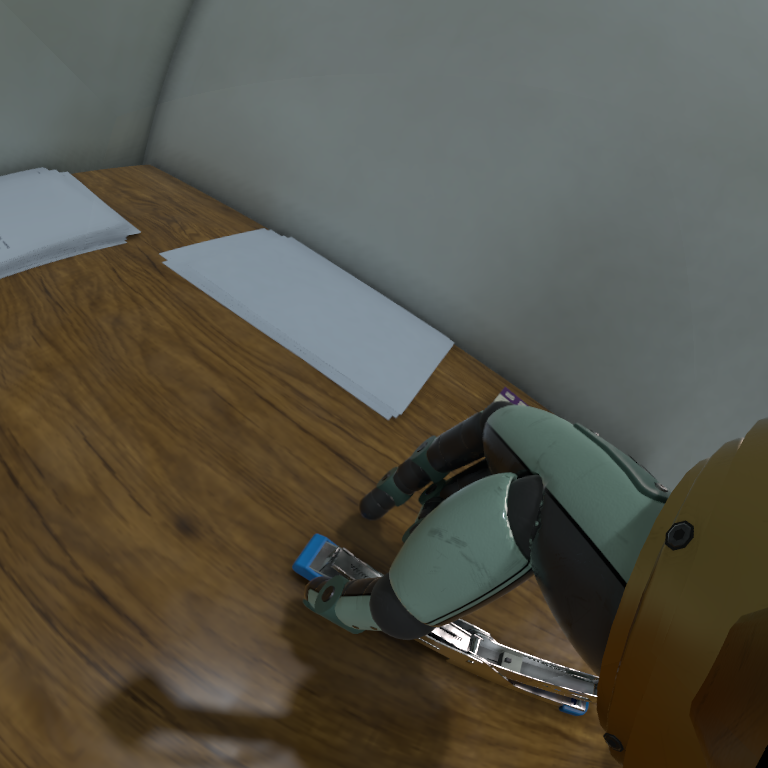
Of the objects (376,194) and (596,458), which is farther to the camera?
(376,194)

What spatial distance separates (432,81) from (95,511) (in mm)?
396

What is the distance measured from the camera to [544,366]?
0.363 metres

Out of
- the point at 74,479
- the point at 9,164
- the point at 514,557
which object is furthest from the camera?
the point at 9,164

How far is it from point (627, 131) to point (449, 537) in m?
0.349

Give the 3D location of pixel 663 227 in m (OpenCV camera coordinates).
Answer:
(0.240, -0.134, 0.262)

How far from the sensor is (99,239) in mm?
256

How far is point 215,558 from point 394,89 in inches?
15.25

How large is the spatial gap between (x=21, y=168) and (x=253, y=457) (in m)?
0.465

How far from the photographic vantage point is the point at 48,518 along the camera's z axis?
0.376 feet

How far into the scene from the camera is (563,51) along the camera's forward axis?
22.6cm

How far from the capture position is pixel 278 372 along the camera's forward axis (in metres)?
0.246

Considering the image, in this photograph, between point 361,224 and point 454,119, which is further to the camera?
point 361,224

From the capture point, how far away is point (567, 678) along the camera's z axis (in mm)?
144

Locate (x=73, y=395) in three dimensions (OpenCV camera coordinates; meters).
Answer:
(-0.160, 0.006, 0.160)

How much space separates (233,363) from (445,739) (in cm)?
23.2

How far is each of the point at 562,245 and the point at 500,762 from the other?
365 mm

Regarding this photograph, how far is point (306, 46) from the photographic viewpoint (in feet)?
0.982

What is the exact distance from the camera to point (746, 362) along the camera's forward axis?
0.269m

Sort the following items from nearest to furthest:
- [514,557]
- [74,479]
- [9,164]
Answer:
1. [514,557]
2. [74,479]
3. [9,164]

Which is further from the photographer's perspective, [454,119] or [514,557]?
[454,119]

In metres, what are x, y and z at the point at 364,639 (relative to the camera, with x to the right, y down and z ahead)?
(-0.008, 0.108, 0.144)

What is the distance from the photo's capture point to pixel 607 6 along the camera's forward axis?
18.6 centimetres
